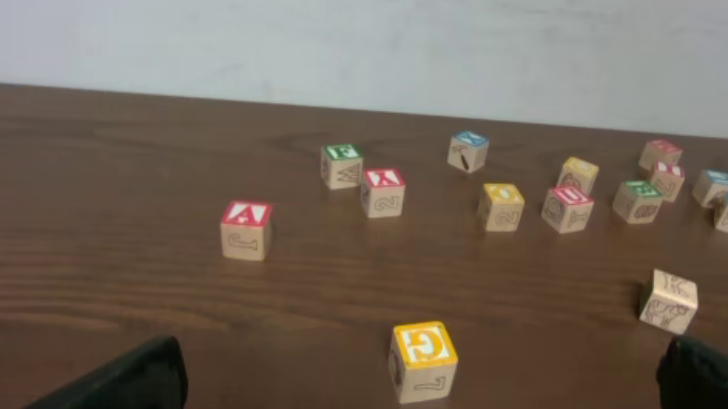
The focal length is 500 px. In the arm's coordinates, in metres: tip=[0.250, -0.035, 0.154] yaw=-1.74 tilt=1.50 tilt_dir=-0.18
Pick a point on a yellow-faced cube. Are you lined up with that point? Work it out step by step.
Yellow-faced cube: pixel (423, 361)
Spot straight below the gripper: below the picture
Gap right in the picture: about 0.024 m
Gap up in the picture: about 0.119 m
Picture right, in the arm's axes = (cos(yaw), sin(yaw)) = (cos(-1.74), sin(-1.74)) = (-0.168, -0.986)
Picture up, in the arm's axes = (-sin(yaw), cos(yaw)) = (0.986, -0.168)
Move = gap right * picture right + gap up * picture up = 0.024 * (-0.168, -0.986) + 0.119 * (0.986, -0.168) = (0.113, -0.044) m
Goal = tip + move = (0.250, -0.035) + (0.113, -0.044) = (0.363, -0.079) m
Length of the move = sqrt(0.113^2 + (-0.044)^2) = 0.121 m
Lined up (within 0.02 m)? 0.121 >= 0.02, so no
